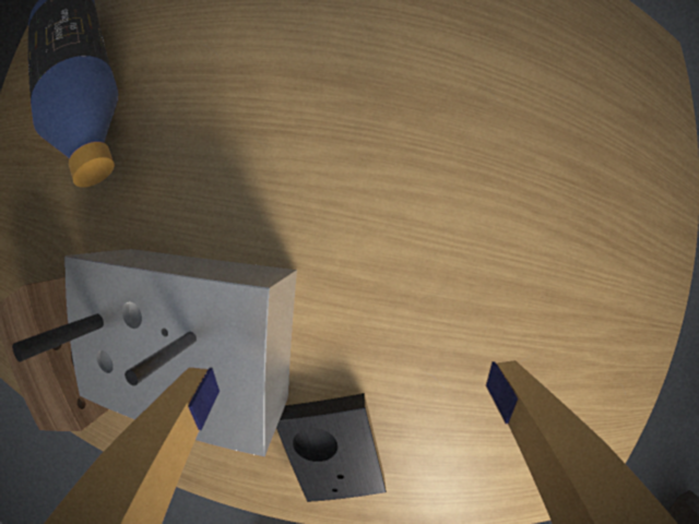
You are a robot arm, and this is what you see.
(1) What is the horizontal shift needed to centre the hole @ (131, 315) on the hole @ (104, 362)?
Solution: 4 cm
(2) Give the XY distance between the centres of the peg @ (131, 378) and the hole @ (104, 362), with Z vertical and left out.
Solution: 6 cm
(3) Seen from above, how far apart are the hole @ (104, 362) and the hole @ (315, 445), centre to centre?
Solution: 13 cm
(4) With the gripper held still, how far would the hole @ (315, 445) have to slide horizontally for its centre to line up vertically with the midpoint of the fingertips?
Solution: 9 cm
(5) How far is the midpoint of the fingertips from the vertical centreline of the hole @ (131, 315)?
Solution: 11 cm
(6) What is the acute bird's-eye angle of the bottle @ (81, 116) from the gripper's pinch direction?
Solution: 61°
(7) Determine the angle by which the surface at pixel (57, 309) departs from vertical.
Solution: 0°
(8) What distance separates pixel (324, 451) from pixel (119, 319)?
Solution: 15 cm
